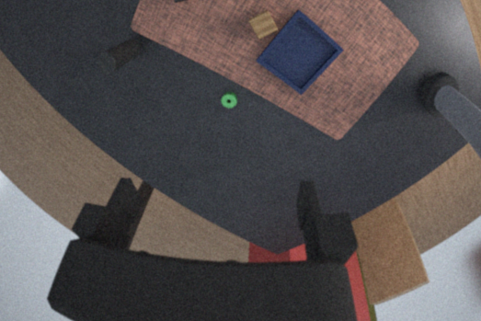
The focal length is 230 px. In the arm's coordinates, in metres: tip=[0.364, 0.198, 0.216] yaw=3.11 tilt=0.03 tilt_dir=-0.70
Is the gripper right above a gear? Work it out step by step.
Gear: at (229, 97)
Where the gripper would land: (244, 60)
Gap right in the picture ≈ -0.026 m
Gap up in the picture ≈ -0.058 m
Picture right, in the arm's axes = (cos(yaw), sin(yaw)) = (cos(3.11), sin(3.11)) = (-1.000, 0.032)
Picture up, in the arm's axes = (-sin(yaw), cos(yaw)) = (-0.032, -1.000)
Move = gap right × picture right + gap up × picture up = -0.026 × (-1.000, 0.032) + (-0.058) × (-0.032, -1.000) = (0.028, 0.057) m
Target = tip + move = (0.364, 0.198) + (0.028, 0.057) = (0.392, 0.255) m
Distance to move = √(0.028² + 0.057²) = 0.064 m
Lined up (within 0.02 m)? 0.064 ≥ 0.02, so no
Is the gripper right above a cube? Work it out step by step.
Cube: at (263, 24)
Where the gripper would land: (244, 60)
Gap right in the picture ≈ 0.029 m
Gap up in the picture ≈ 0.059 m
Picture right, in the arm's axes = (cos(yaw), sin(yaw)) = (cos(3.11), sin(3.11)) = (-1.000, 0.032)
Picture up, in the arm's axes = (-sin(yaw), cos(yaw)) = (-0.032, -1.000)
Move = gap right × picture right + gap up × picture up = 0.029 × (-1.000, 0.032) + 0.059 × (-0.032, -1.000) = (-0.031, -0.058) m
Target = tip + move = (0.364, 0.198) + (-0.031, -0.058) = (0.333, 0.140) m
Distance to move = √((-0.031)² + (-0.058)²) = 0.066 m
Lined up (within 0.02 m)? 0.066 ≥ 0.02, so no
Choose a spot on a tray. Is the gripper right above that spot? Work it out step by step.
Tray: at (299, 52)
Where the gripper would land: (244, 60)
Gap right in the picture ≈ 0.083 m
Gap up in the picture ≈ 0.014 m
Picture right, in the arm's axes = (cos(yaw), sin(yaw)) = (cos(3.11), sin(3.11)) = (-1.000, 0.032)
Picture up, in the arm's axes = (-sin(yaw), cos(yaw)) = (-0.032, -1.000)
Move = gap right × picture right + gap up × picture up = 0.083 × (-1.000, 0.032) + 0.014 × (-0.032, -1.000) = (-0.083, -0.011) m
Target = tip + move = (0.364, 0.198) + (-0.083, -0.011) = (0.281, 0.187) m
Distance to move = √((-0.083)² + (-0.011)²) = 0.084 m
Lined up (within 0.02 m)? 0.084 ≥ 0.02, so no
